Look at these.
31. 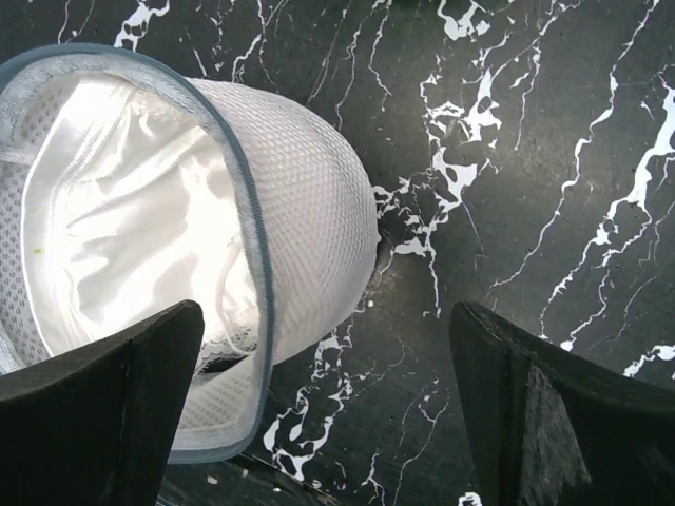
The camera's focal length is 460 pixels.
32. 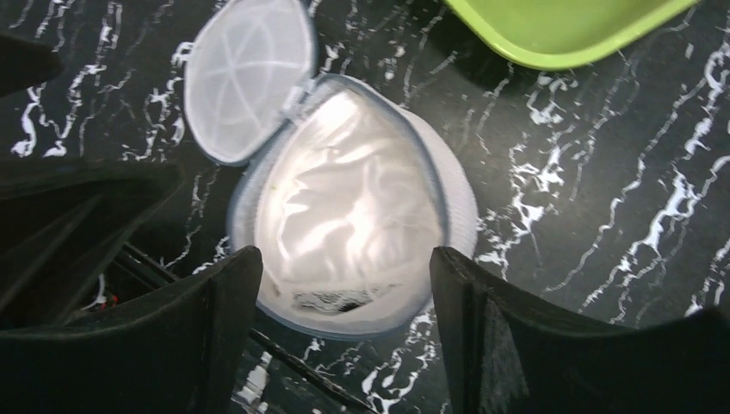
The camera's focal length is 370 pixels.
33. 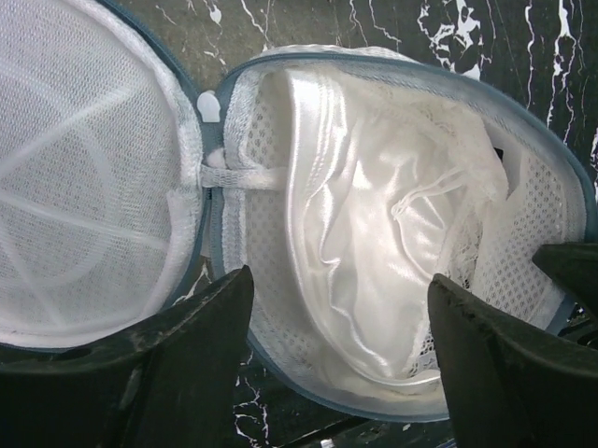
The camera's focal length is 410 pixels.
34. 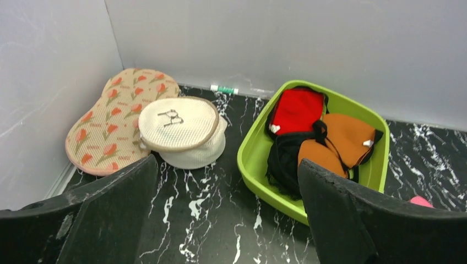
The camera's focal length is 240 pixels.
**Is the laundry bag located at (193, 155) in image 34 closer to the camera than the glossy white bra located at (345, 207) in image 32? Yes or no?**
No

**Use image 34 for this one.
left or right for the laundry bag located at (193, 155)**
Left

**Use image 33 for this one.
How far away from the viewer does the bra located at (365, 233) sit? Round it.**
0.19 metres

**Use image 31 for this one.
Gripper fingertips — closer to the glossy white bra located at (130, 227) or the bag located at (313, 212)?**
The bag

